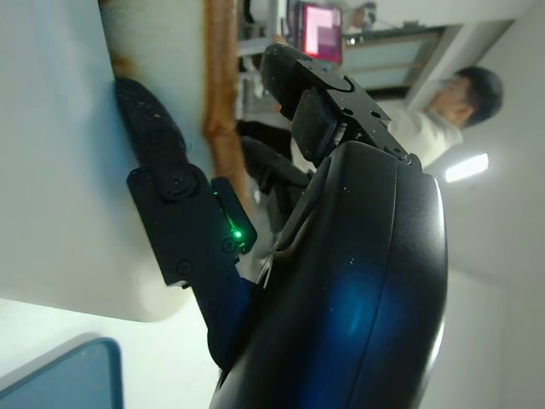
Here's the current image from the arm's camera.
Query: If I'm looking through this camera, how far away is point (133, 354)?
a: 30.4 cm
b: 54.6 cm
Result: a
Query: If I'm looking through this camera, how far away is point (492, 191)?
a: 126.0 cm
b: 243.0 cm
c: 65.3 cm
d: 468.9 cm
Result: b
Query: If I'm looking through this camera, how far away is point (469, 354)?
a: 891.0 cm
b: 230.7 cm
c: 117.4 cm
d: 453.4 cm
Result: b
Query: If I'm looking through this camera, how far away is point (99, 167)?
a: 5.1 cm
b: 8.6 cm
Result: b
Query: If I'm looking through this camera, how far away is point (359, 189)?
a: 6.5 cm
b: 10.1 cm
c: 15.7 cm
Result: a
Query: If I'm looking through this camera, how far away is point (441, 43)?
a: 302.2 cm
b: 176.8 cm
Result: a
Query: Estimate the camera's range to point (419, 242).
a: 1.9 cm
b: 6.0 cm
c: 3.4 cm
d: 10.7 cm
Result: b
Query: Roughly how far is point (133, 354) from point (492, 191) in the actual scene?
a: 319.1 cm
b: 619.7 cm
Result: a
